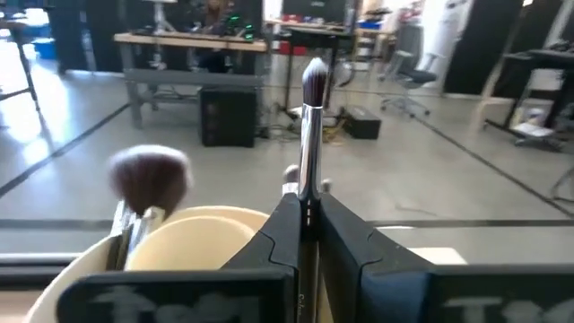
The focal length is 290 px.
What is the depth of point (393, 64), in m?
3.806
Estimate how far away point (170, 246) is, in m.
0.148
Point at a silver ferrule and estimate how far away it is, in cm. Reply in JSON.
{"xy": [308, 170], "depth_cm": 9.9}
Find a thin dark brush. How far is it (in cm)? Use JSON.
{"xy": [316, 72], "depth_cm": 9.5}
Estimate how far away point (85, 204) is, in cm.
166.2
